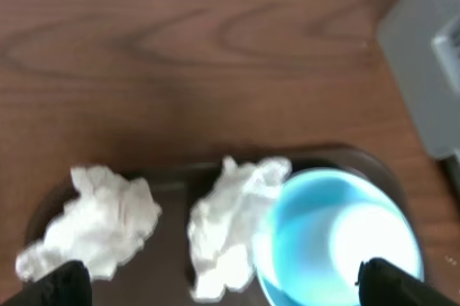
> To centre the tissue at (99, 228) in the photo, should the camera be panned right or left?
left
> To open up the sideways distance to the tissue at (99, 228), should the arm shift right or left as seen by the wrist camera?
right
